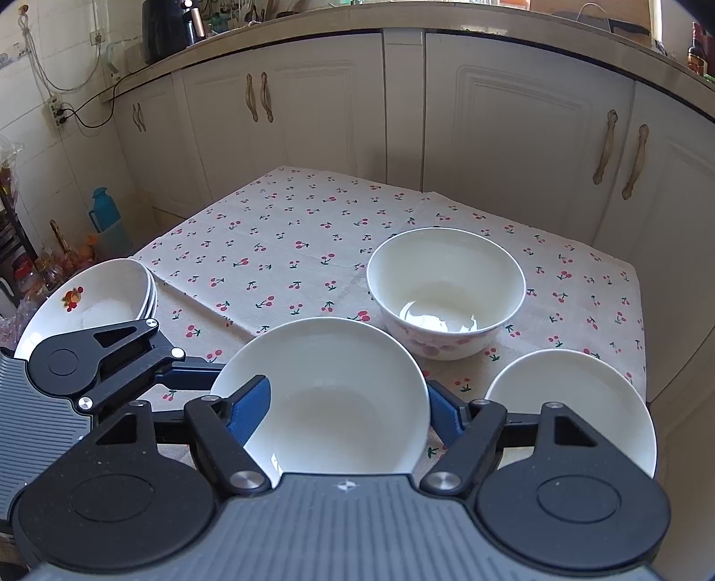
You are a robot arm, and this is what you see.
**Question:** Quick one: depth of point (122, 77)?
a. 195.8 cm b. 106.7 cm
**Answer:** b

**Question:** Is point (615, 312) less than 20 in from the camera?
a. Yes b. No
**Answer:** a

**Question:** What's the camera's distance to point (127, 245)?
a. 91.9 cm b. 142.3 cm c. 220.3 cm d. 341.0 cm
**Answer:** b

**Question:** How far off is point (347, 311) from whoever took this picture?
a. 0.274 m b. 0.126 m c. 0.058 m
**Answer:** a

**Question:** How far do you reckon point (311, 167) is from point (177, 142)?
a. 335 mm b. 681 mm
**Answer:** b

